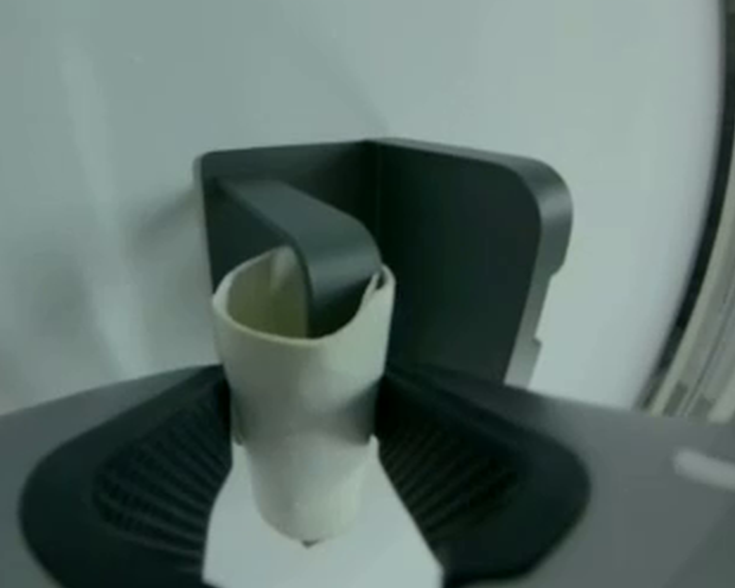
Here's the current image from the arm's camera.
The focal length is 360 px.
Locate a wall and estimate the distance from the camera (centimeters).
column 8, row 13, 5.4cm

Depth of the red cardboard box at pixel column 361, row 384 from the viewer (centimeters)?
Not in view.

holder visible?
Yes.

